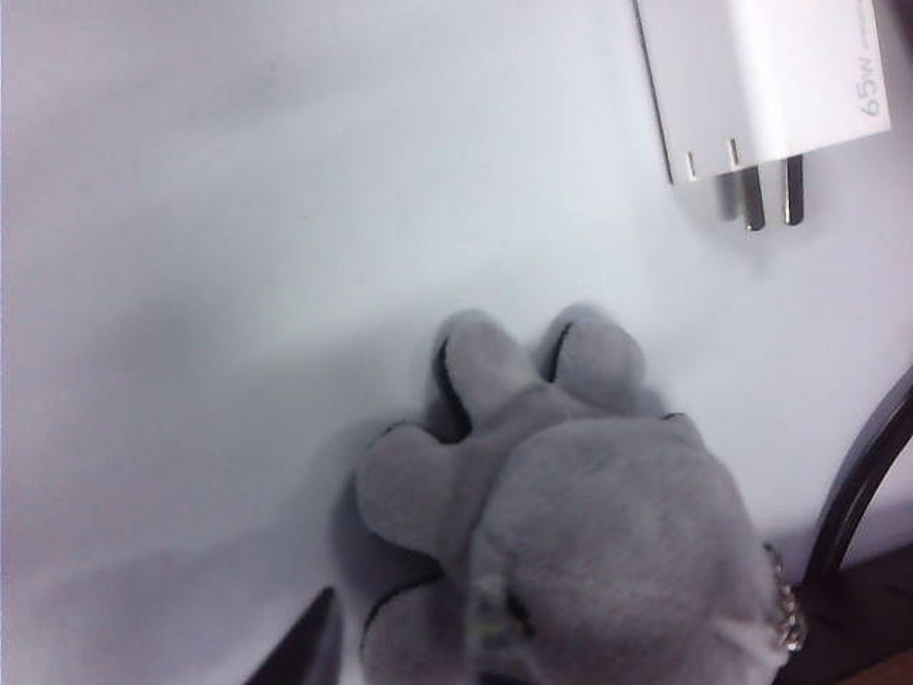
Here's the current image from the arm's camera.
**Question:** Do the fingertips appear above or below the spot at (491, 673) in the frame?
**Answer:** above

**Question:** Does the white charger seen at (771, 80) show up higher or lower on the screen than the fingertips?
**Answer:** higher

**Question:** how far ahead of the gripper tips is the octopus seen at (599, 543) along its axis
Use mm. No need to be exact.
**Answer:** about 6 millimetres

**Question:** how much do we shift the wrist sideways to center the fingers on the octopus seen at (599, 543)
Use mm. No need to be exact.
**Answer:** right 29 millimetres

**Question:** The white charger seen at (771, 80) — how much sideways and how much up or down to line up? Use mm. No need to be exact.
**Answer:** right 70 millimetres / up 57 millimetres

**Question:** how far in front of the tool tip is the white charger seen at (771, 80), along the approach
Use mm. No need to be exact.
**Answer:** about 81 millimetres

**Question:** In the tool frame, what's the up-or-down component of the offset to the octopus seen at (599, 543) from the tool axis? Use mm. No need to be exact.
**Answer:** up 4 millimetres

